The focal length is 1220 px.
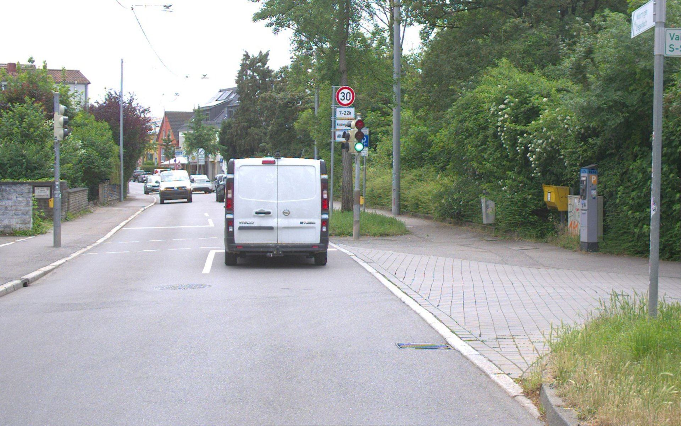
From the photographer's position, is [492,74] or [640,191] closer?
[640,191]

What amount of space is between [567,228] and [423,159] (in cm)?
2029

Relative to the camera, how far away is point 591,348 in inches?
365

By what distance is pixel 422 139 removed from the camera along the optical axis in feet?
155

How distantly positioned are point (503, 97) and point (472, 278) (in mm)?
10246

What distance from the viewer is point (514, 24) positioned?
37612 millimetres

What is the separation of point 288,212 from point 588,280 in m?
5.41

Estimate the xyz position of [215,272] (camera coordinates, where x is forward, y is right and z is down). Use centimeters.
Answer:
(2071, -209, 107)

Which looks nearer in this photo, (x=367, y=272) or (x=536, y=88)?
(x=367, y=272)

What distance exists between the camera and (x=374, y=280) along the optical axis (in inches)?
750

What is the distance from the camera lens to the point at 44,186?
129 ft

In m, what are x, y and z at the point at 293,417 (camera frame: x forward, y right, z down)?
(8.28, -0.31, 1.41)

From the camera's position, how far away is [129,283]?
19170 mm

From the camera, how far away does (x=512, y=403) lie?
8.69 metres

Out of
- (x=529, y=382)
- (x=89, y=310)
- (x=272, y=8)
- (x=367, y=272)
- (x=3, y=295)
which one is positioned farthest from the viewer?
(x=272, y=8)

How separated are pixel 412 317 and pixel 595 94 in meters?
12.6

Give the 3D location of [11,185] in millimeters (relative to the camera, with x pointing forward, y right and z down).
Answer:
(39247, -10554, -737)

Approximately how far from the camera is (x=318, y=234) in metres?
20.7

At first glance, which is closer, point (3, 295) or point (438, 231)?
point (3, 295)

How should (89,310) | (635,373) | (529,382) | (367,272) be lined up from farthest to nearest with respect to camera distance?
1. (367,272)
2. (89,310)
3. (529,382)
4. (635,373)

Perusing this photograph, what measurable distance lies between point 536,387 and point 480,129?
24.5 metres

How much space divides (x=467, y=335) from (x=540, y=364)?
2084mm

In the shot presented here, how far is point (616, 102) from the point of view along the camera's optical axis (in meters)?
25.3
